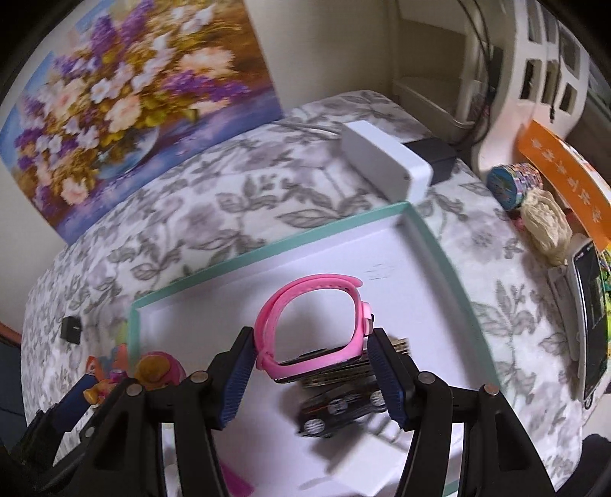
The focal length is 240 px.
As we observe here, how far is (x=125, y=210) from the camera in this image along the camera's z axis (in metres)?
0.32

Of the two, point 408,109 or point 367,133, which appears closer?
point 367,133

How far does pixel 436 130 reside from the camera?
0.32 meters

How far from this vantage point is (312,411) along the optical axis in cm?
13.0

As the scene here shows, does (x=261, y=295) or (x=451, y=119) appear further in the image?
(x=451, y=119)

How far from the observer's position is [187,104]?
0.865 ft

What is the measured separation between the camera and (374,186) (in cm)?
23.6

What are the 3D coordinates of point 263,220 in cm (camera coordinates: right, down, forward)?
(-4.8, -5.2, 24.2)

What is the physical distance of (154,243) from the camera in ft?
0.86

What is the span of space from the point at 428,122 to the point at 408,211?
0.951 feet

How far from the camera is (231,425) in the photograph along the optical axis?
15.7 centimetres

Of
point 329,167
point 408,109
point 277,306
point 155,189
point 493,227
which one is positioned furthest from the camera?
point 408,109

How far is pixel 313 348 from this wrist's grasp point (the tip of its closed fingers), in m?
0.05

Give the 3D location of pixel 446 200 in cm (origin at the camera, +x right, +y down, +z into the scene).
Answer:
(14.8, -7.5, 21.5)

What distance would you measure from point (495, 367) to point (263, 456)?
0.614 ft

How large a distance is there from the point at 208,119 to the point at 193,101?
1.70 inches

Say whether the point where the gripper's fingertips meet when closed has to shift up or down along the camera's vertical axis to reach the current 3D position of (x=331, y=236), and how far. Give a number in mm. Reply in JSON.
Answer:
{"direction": "up", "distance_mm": 64}

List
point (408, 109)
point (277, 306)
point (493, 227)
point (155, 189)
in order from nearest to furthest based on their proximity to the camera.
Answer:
point (277, 306) → point (493, 227) → point (155, 189) → point (408, 109)

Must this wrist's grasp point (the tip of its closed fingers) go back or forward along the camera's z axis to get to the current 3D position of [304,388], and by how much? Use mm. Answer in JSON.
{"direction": "forward", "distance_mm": 34}

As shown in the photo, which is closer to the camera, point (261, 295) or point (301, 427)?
point (301, 427)

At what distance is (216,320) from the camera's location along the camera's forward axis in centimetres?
20.0

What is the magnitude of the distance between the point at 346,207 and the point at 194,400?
0.699 feet

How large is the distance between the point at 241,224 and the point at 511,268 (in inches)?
11.37

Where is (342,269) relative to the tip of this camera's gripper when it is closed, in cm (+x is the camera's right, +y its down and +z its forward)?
(2.7, -3.6, 7.0)

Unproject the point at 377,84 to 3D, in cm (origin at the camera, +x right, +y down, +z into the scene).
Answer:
(14.2, -39.0, 36.9)

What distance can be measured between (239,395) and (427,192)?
0.25 m

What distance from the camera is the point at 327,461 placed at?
0.13 metres
